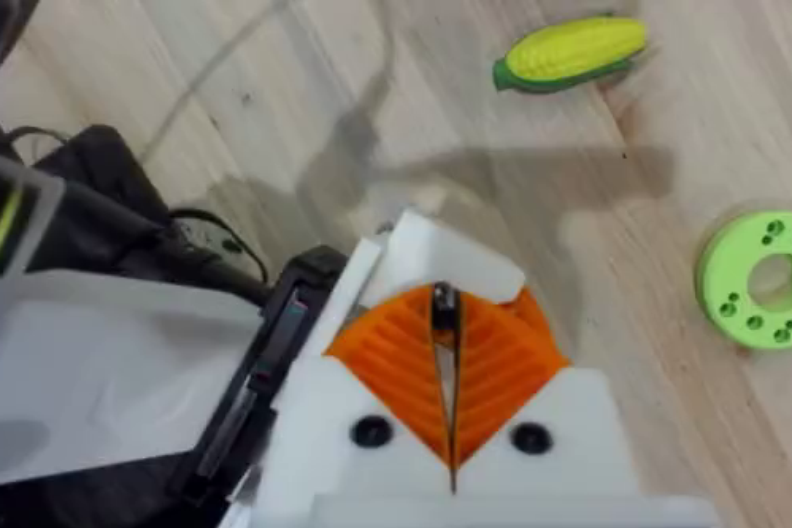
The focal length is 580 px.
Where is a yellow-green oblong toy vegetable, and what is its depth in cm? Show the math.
Pixel: (578, 49)
Endpoints: (494, 75), (645, 32)
Apparent size = √((645 - 494)² + (75 - 32)²) = 157 px
Actual size ≈ 9.3 cm
Depth = focal length × actual size / apparent size = 580 × 9.3 / 157 = 34.4 cm
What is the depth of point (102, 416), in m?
0.17
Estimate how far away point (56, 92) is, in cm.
39.8
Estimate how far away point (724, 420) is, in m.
0.40
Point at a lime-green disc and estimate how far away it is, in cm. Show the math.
Pixel: (775, 319)
Endpoints: (773, 211), (773, 348)
Apparent size = 348 - 211 = 137 px
Actual size ≈ 8.7 cm
Depth = focal length × actual size / apparent size = 580 × 8.7 / 137 = 36.8 cm
